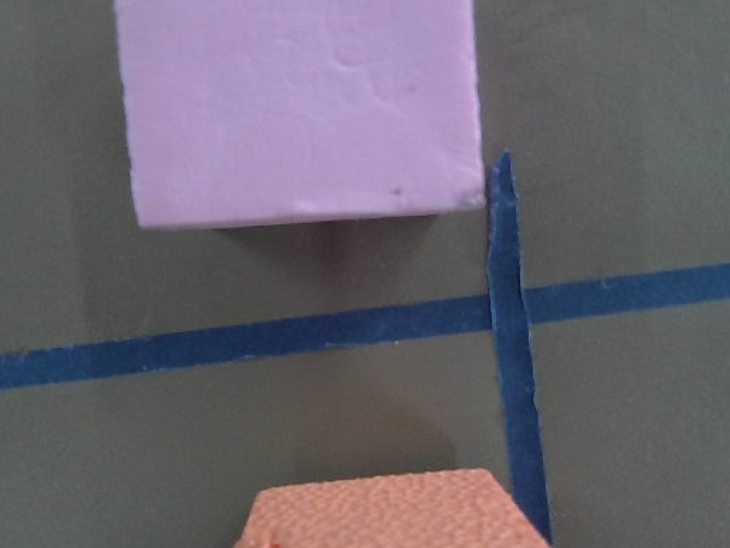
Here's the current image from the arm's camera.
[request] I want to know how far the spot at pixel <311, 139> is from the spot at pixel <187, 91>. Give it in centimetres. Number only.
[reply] 2.3
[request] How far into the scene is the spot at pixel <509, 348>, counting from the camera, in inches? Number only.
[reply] 7.0
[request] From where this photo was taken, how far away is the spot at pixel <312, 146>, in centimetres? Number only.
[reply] 11.5
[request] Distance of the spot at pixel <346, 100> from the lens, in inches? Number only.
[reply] 4.5
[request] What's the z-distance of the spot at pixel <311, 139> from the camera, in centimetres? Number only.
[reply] 11.5
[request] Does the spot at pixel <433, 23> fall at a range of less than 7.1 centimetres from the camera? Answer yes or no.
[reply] no
